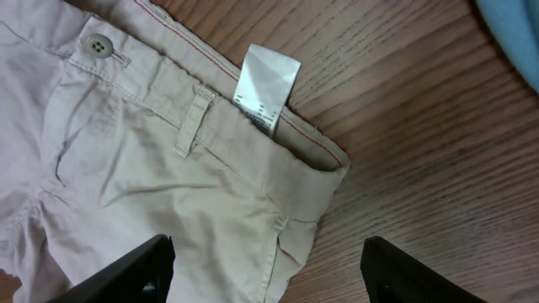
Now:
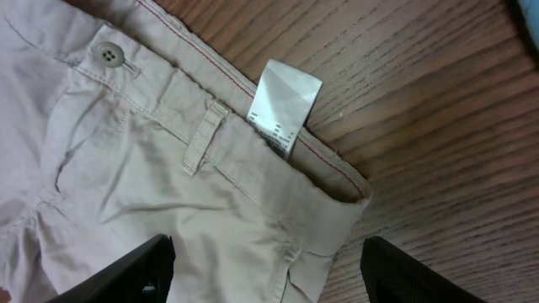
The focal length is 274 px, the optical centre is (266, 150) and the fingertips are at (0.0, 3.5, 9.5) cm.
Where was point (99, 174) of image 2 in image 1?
[97, 161]
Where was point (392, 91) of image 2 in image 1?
[364, 68]
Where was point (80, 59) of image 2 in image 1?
[71, 51]
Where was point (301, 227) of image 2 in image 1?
[286, 197]
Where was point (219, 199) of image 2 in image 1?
[211, 177]
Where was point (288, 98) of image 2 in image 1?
[270, 80]
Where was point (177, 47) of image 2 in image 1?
[163, 36]
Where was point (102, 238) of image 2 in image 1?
[104, 222]
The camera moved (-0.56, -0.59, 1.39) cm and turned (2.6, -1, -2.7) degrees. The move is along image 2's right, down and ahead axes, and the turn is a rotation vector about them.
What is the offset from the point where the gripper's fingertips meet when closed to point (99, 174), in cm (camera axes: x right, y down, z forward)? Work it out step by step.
Match in image 1: (97, 161)
Lens distortion: small
Without the rotation = (97, 161) rotated by (-2.6, 1, 2.7) degrees = (103, 165)
Parallax in y = 165 - 174 = -9 px, too small to triangulate
Estimated depth ~ 20.5 cm
Right of the camera = (x - centre x) * depth / focal length = (99 - 266) * 20.5 / 274 = -12.5 cm
Down from the camera = (y - centre y) * depth / focal length = (174 - 150) * 20.5 / 274 = 1.8 cm
From the fingertips = (right, down, depth) - fingertips = (-12.5, 1.8, 20.5) - (0.0, 3.5, 9.5) = (-12.5, -1.7, 11.0) cm
Between the fingers? no
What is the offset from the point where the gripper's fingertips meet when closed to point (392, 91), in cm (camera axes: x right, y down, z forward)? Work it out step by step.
Match in image 1: (364, 68)
Lens distortion: small
Without the rotation = (364, 68) rotated by (-2.6, 1, 2.7) degrees = (372, 86)
Parallax in x = 372 - 392 = -20 px
Pixels from centre = 372 - 266 = 106 px
Depth = (focal length * move right - pixels from centre * move ahead) / parallax = (274 * (-0.56) - 106 * 1.39) / (-20) = (-153.44 - 147.34) / (-20) = -300.78 / (-20) = 15.0 cm
Right of the camera = (x - centre x) * depth / focal length = (392 - 266) * 15.0 / 274 = 6.9 cm
Down from the camera = (y - centre y) * depth / focal length = (91 - 150) * 15.0 / 274 = -3.2 cm
From the fingertips = (right, down, depth) - fingertips = (6.9, -3.2, 15.0) - (0.0, 3.5, 9.5) = (6.9, -6.7, 5.5) cm
Between the fingers? no
